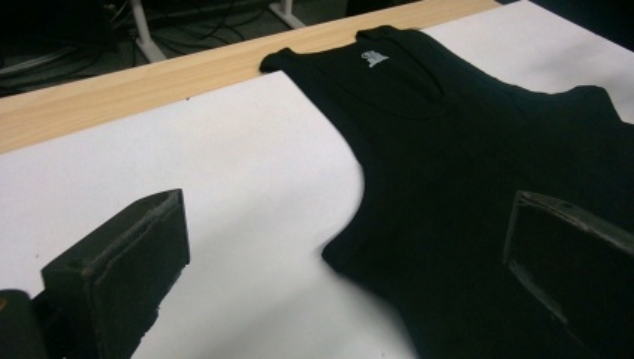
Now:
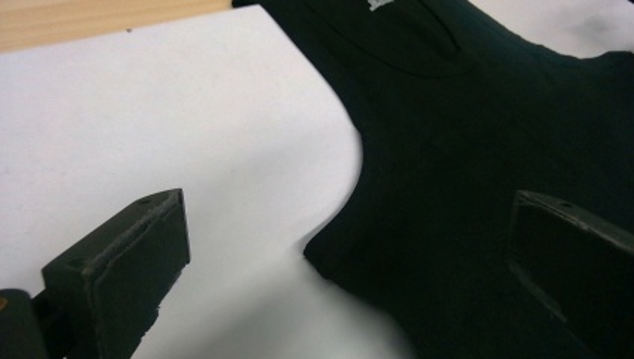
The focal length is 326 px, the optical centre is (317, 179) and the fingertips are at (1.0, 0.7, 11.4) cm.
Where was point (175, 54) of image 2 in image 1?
[221, 114]
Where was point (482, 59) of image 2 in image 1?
[463, 100]
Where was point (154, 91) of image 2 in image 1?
[208, 143]
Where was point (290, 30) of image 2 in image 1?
[306, 89]
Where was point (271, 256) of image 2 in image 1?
[293, 260]
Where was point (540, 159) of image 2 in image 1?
[511, 180]
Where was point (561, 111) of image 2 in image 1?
[532, 140]
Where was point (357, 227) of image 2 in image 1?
[361, 235]
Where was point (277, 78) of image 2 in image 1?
[297, 127]
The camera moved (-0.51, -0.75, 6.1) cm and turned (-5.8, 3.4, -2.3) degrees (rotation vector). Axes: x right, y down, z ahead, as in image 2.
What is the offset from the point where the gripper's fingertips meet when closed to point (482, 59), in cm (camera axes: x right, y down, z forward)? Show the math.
In image 1: (463, 100)
Lens distortion: small
Without the rotation = (463, 100) rotated by (5.8, -3.4, 2.3) degrees = (448, 72)
Shift in x = 448 − 482 = -34 px
Pixels from centre = 448 − 317 = 131 px
Depth = (focal length × move right − pixels from centre × move ahead) / shift = (326 × (-0.51) − 131 × 6.1) / (-34) = (-166.26 − 799.1) / (-34) = -965.36 / (-34) = 28.4 cm
Right of the camera ≈ 14.5 cm
Down from the camera ≈ -10.6 cm
Offset = (right, down, depth) − fingertips = (14.5, -10.6, 28.4) − (1.0, 0.7, 11.4) = (13.5, -11.3, 17.0) cm
Between the fingers? no
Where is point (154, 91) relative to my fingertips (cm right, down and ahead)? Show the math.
In image 1: (208, 143)
Lens distortion: small
Without the rotation = (208, 143) rotated by (5.8, -3.4, 2.3) degrees = (186, 103)
Shift in x = 186 − 154 = 32 px
Pixels from centre = 186 − 317 = -131 px
Depth = (focal length × move right − pixels from centre × move ahead) / shift = (326 × (-0.51) − (-131) × 6.1) / 32 = (-166.26 − (-799.1)) / 32 = 632.84 / 32 = 19.8 cm
Right of the camera = (x − centre x) × depth / focal length = (154 − 317) × 19.8 / 326 = -9.9 cm
Down from the camera = (y − centre y) × depth / focal length = (91 − 179) × 19.8 / 326 = -5.3 cm
Offset = (right, down, depth) − fingertips = (-9.9, -5.3, 19.8) − (1.0, 0.7, 11.4) = (-10.9, -6.0, 8.4) cm
Between the fingers? no
